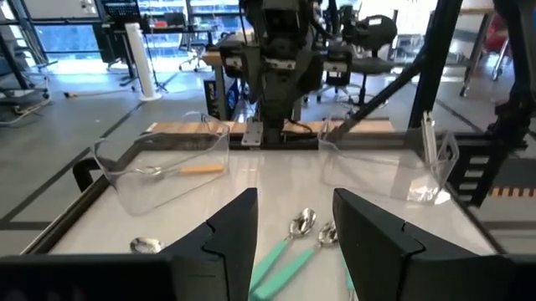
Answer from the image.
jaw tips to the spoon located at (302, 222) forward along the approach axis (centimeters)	29.7
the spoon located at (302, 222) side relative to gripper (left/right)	right
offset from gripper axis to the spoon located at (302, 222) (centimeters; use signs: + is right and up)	(4.3, -21.3)
